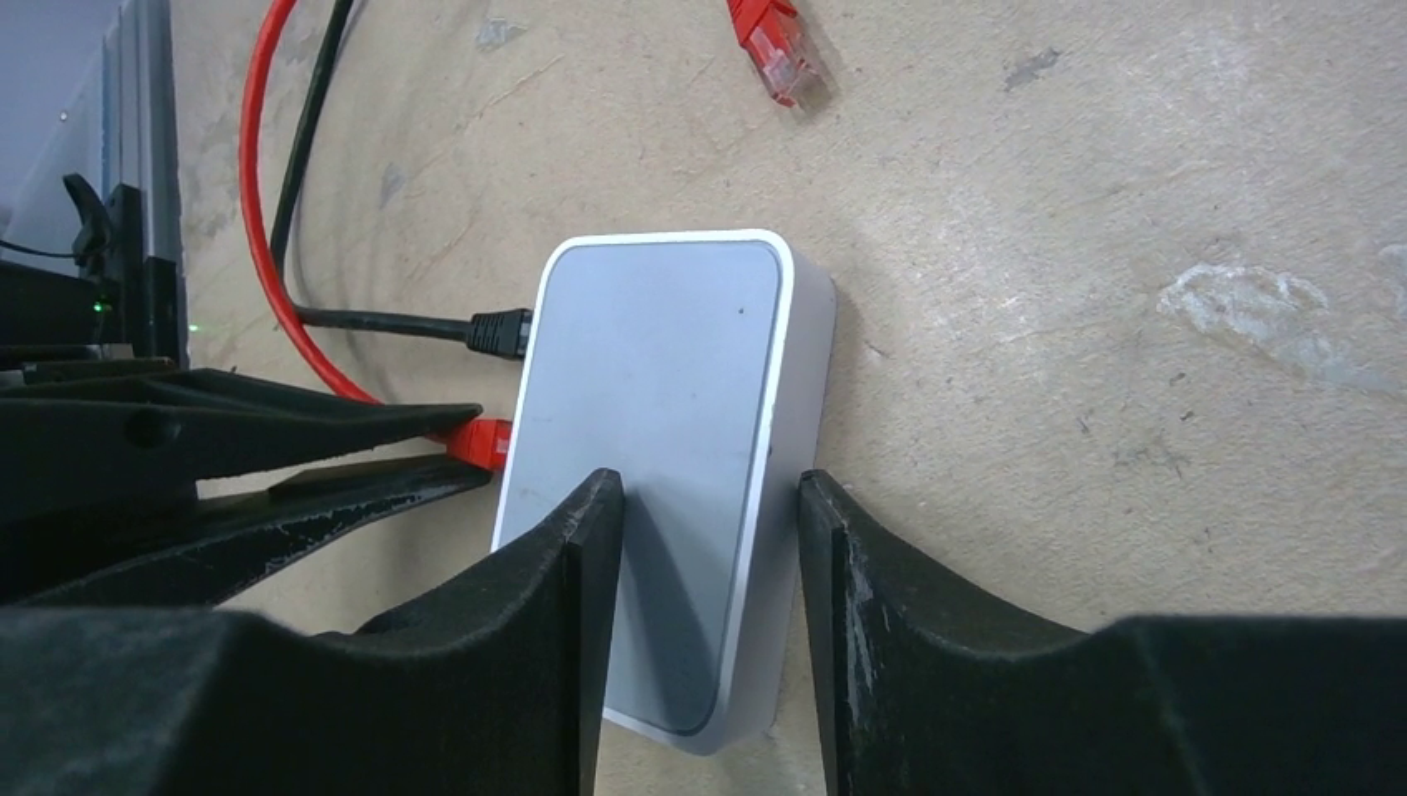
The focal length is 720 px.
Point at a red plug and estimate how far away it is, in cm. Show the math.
Pixel: (769, 32)
Endpoints: (751, 57), (806, 36)
Apparent span = √((806 - 751)² + (57 - 36)²) = 59 px
True span ≈ 1.4 cm
Depth = focal length · true span / apparent span = 720 · 1.4 / 59 = 17.1 cm
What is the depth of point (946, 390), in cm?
14.1
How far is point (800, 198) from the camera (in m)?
0.168
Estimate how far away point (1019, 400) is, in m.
0.133
